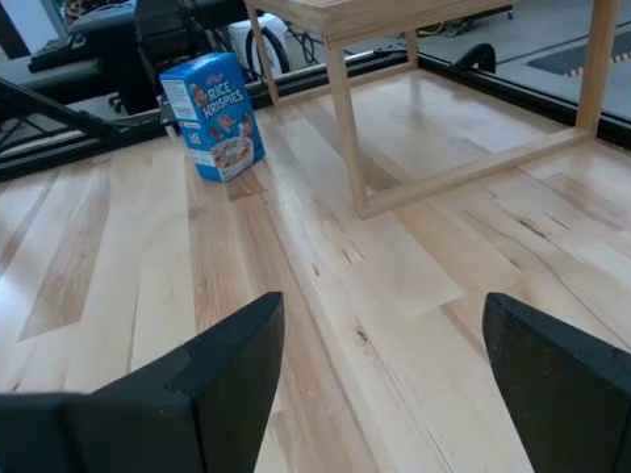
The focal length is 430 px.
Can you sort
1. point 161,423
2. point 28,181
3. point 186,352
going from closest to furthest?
point 161,423 < point 186,352 < point 28,181

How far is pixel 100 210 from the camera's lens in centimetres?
50.7

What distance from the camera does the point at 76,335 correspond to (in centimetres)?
33.0

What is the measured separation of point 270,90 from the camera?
2.264 feet

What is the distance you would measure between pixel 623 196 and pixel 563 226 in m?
0.065

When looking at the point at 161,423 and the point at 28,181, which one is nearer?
the point at 161,423

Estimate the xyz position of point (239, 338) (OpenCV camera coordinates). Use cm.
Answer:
(-1.4, 1.9, 7.8)

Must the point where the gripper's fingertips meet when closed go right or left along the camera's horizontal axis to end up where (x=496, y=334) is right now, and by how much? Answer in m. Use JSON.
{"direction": "right", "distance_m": 0.023}

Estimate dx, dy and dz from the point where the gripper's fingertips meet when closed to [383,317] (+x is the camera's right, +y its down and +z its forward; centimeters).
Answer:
(2.6, 3.3, 16.7)

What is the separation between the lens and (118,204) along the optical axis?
51.4 cm

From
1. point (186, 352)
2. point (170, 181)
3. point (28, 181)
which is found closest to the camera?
point (186, 352)

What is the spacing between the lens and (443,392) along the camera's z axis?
0.221 meters

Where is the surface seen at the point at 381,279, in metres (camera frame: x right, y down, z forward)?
(0.049, 0.031, 0.305)

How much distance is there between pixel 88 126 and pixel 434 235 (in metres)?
0.569

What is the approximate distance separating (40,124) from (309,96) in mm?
491

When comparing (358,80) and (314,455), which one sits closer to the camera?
(314,455)

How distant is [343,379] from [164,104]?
646 mm

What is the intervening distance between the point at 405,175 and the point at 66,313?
32.7 cm

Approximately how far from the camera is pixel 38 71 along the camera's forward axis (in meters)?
1.109

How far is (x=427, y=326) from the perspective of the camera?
0.260 metres

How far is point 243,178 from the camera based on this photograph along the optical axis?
500 mm

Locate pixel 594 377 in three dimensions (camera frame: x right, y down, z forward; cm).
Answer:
(4.3, 2.2, 6.2)

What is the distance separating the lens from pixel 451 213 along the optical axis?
35.4 cm

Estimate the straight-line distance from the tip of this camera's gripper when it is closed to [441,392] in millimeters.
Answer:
139

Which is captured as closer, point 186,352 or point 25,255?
point 186,352

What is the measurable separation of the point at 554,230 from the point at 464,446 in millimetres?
186

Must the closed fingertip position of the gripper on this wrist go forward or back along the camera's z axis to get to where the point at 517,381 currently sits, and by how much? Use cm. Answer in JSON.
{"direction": "back", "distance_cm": 2.3}
